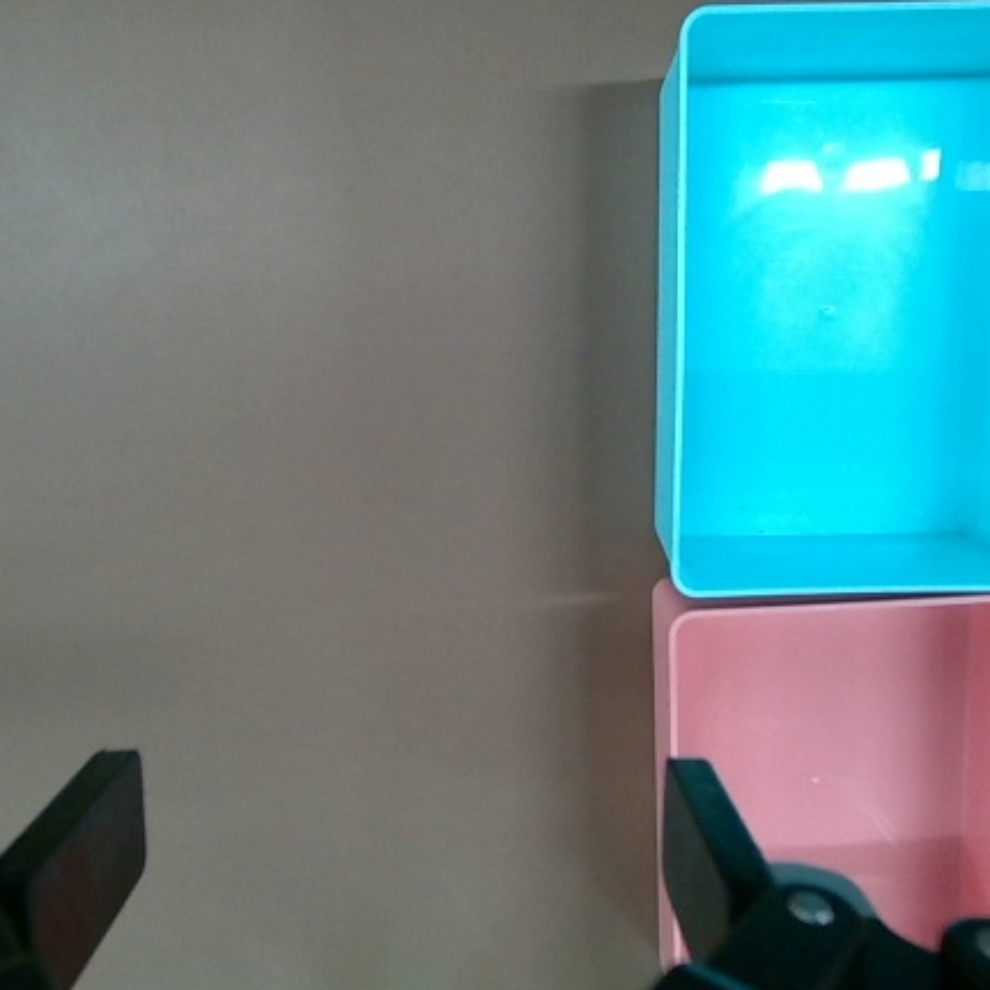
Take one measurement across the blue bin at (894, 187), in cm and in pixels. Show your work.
Actual span ≈ 31.8 cm
Opposite edges: (893, 592), (901, 4)
Span in pixels = √((901 − 893)² + (592 − 4)²) = 588 px
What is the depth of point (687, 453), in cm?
59.7
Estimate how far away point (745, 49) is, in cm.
50.7
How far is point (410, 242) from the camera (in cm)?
57.8
